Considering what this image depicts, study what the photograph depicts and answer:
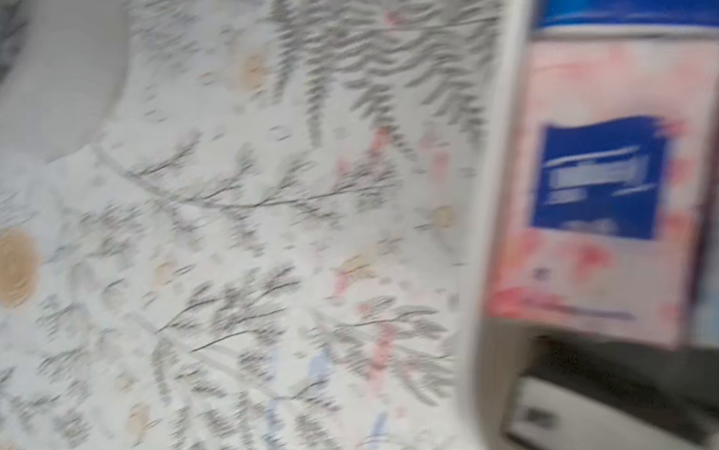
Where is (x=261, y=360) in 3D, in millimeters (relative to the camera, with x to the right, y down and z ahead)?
(-43, 58, 235)

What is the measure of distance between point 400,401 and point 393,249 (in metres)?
0.059

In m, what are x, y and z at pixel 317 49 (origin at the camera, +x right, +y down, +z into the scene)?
(-0.017, -0.069, 0.245)

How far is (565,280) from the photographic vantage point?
0.137 m

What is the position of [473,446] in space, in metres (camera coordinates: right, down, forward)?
(0.032, 0.057, 0.137)

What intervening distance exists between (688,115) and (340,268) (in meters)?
0.139

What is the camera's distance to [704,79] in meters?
0.133

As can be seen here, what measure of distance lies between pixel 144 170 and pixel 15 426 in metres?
0.144

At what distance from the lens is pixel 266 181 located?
0.245 metres

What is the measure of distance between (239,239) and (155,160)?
2.30 inches

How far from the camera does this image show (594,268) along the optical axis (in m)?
0.134

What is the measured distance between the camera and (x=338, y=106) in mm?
238

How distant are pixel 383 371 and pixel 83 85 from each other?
18.3 cm

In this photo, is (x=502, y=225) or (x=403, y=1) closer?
(x=502, y=225)

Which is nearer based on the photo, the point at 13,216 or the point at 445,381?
the point at 445,381

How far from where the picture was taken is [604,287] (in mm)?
133

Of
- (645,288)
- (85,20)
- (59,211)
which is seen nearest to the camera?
(645,288)

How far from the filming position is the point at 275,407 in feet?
0.752

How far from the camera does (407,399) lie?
8.27 inches

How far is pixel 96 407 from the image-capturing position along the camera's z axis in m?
0.261

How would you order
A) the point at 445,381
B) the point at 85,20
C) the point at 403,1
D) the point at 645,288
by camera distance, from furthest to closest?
1. the point at 85,20
2. the point at 403,1
3. the point at 445,381
4. the point at 645,288

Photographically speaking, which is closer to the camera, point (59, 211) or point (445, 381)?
point (445, 381)

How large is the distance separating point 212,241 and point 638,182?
0.183 m
